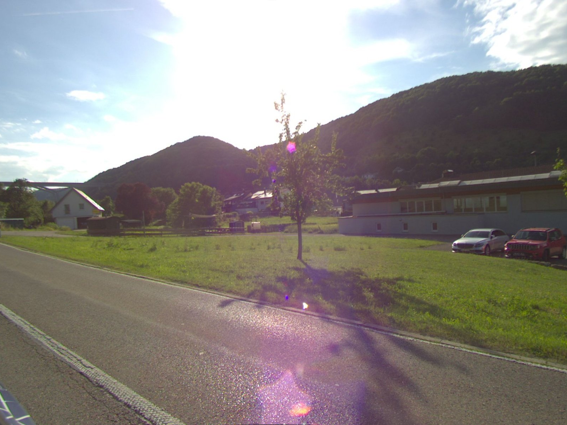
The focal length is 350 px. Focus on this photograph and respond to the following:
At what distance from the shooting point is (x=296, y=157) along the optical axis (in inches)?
598

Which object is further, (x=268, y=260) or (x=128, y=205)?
(x=128, y=205)

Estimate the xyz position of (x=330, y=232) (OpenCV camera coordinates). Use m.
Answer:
(6.48, 2.63, 49.24)

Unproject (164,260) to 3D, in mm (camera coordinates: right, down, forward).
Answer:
(-4671, 1811, 13721)

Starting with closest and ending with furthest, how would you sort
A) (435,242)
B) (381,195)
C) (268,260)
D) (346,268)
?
1. (346,268)
2. (268,260)
3. (435,242)
4. (381,195)

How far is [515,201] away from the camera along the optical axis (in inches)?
1272

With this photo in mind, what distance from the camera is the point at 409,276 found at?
428 inches

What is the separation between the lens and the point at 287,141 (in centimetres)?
1533

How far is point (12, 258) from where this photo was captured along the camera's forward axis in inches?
510

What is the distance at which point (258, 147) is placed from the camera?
1441cm

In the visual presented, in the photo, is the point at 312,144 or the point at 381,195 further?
the point at 381,195

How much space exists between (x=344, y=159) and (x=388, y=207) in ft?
98.6

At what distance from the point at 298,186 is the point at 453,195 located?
28201 millimetres

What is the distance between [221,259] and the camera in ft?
46.4

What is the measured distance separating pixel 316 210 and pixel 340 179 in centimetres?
198

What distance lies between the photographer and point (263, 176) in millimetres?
14925

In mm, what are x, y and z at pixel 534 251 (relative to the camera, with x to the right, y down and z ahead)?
(12433, 1854, 17821)

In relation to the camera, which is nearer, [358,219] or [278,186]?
[278,186]

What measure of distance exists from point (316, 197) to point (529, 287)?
857cm

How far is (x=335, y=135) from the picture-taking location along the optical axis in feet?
51.0

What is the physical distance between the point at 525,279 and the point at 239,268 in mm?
9667

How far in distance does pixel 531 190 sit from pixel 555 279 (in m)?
22.1

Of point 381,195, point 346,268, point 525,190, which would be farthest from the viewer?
point 381,195
